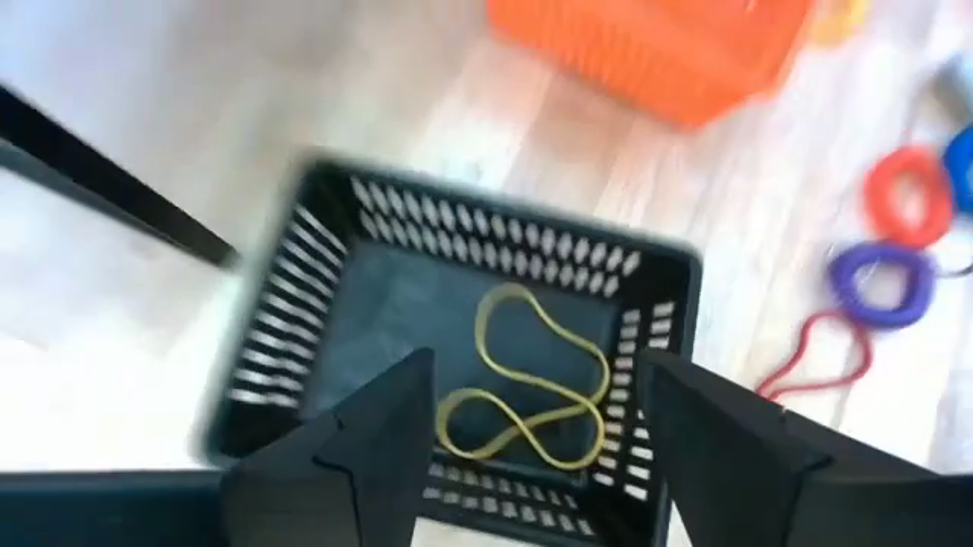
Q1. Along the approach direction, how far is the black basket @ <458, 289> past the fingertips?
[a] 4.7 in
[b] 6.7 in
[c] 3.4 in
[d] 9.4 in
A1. a

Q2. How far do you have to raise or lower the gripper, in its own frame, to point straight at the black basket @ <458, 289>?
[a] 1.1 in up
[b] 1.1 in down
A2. b

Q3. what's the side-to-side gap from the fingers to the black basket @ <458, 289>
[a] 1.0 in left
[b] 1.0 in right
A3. a

